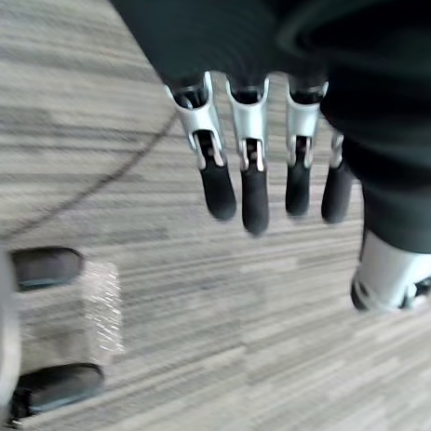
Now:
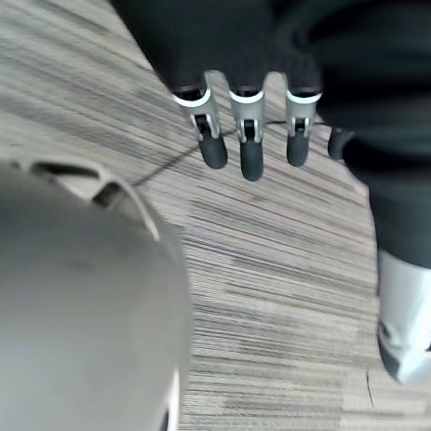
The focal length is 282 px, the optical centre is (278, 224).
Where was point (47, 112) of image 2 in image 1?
[82, 63]
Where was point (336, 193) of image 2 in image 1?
hidden
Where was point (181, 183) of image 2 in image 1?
hidden
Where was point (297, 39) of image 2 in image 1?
on the gripper
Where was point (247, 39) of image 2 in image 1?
on the gripper
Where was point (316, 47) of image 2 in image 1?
on the gripper
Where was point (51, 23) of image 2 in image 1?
out of view
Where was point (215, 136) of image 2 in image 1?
on the gripper
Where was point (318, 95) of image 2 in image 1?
on the gripper
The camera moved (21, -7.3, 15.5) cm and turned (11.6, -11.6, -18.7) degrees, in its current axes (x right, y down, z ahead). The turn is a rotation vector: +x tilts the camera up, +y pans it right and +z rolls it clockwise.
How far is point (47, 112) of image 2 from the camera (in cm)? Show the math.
Match in image 1: (82, 63)
Lens distortion: small
Without the rotation = (82, 63) rotated by (-11.6, 11.6, 18.7) degrees = (211, 106)
Shift in x = 211 - 47 = 164 px
Pixels from centre = 211 - 278 = -67 px
Depth = (focal length * move right - pixels from centre * move ahead) / shift = (282 * 21 - (-67) * 15.5) / 164 = (5922 - (-1038.5)) / 164 = 6960.5 / 164 = 42.4 cm
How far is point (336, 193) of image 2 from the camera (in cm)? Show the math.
Match in image 1: hidden, so can't triangulate
Estimated depth ~ 65.4 cm
